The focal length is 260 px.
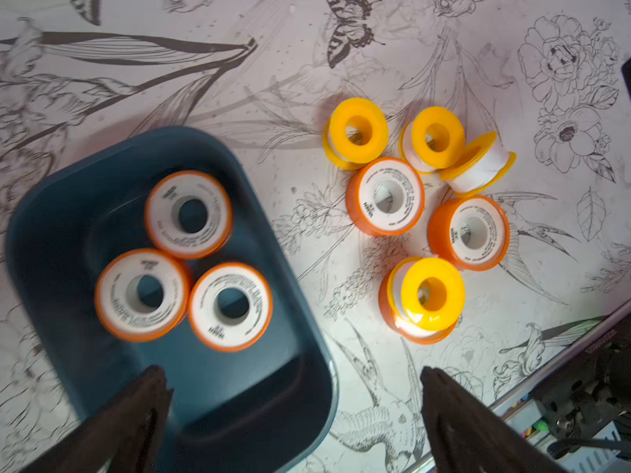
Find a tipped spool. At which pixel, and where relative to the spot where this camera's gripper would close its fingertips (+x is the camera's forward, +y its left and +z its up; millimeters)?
(479, 164), offset (149, -150, 109)

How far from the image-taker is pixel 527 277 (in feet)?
1.029

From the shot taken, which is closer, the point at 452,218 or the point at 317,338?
the point at 317,338

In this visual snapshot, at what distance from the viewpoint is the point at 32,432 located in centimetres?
21.2

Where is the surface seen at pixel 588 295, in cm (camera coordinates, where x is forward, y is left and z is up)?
(32.9, -30.8, -6.2)

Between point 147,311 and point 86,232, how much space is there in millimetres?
85

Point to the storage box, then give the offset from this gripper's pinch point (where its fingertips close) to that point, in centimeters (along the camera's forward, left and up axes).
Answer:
[52, 245], offset (8.8, 19.0, 4.2)

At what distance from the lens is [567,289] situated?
323 millimetres

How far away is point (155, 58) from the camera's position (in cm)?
23.7

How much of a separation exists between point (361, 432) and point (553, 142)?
0.366 m

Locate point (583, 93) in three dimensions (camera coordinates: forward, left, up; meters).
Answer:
(0.334, -0.313, 0.158)

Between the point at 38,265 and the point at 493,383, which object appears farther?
the point at 493,383

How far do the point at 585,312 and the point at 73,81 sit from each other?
0.575 m

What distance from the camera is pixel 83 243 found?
0.705 feet

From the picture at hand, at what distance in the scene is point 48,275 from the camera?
0.177 m

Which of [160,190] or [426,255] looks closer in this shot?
[160,190]

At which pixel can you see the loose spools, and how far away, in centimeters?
(384, 197), 28.0 centimeters

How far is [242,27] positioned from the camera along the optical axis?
0.254 meters

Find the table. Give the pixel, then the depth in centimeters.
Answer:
(339,62), 27.4 centimeters

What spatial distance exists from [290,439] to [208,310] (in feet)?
0.374

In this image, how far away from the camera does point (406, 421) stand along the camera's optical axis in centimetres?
28.0
